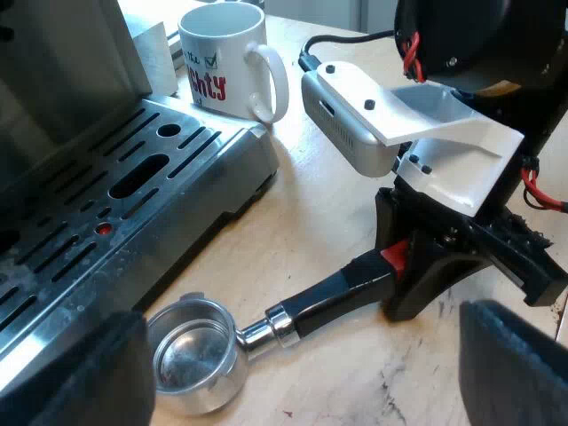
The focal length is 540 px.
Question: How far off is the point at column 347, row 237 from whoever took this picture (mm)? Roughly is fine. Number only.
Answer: 419

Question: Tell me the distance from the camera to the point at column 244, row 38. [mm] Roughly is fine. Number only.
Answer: 480

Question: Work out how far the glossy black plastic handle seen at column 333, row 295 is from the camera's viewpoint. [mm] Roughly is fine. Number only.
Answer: 318

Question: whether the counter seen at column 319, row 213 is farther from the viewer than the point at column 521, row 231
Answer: yes

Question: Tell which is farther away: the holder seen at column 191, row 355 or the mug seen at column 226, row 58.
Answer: mug

